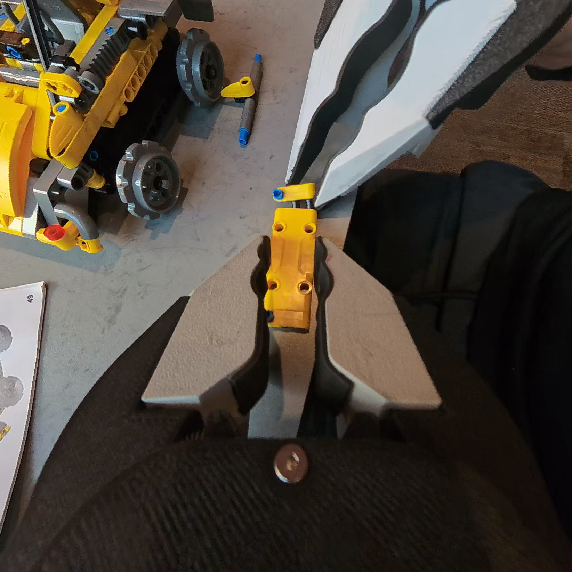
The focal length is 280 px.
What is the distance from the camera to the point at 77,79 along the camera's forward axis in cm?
11.4

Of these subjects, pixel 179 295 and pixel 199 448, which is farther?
pixel 179 295

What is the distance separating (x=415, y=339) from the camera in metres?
0.08

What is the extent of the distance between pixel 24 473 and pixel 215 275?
0.14m

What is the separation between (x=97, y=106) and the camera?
0.431 ft

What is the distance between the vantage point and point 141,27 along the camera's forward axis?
5.19 inches

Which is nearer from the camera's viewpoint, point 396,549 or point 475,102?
point 396,549

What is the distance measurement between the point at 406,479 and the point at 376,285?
2.38 inches

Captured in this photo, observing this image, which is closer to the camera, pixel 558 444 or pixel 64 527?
pixel 64 527

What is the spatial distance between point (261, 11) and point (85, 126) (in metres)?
0.17

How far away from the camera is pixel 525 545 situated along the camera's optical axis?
0.142 ft

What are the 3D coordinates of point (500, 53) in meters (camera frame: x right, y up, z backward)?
(0.074, 0.080, -0.088)

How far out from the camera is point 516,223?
0.749 feet

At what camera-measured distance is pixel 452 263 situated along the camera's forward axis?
0.23 metres

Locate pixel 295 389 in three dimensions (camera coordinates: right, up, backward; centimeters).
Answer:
(0.5, -4.8, -13.7)

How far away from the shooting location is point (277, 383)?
0.14 meters
